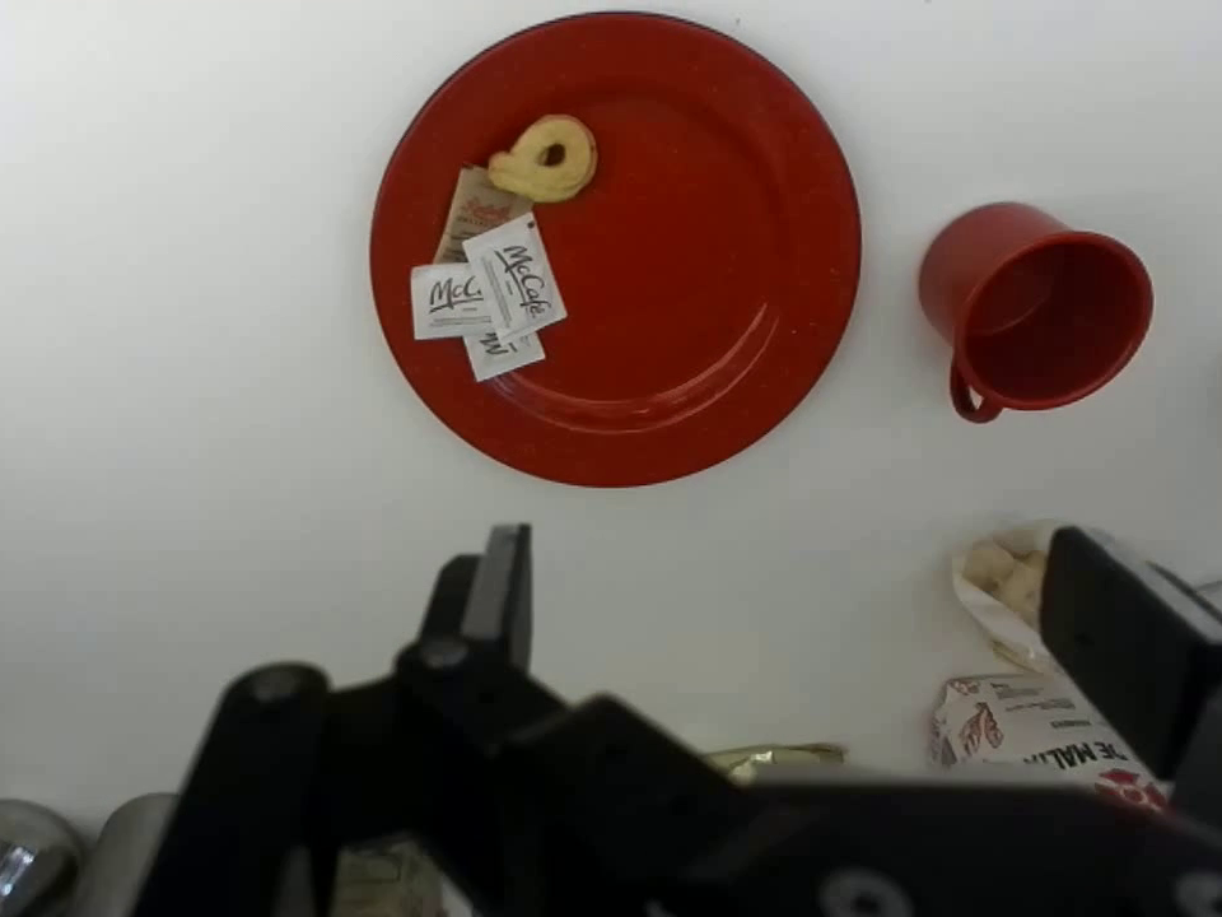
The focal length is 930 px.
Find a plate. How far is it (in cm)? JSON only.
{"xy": [684, 241], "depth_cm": 51.5}
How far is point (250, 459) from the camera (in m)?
0.586
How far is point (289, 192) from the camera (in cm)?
50.3
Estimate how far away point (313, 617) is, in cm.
65.2
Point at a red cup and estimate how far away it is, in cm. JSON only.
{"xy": [969, 274], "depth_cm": 45.9}
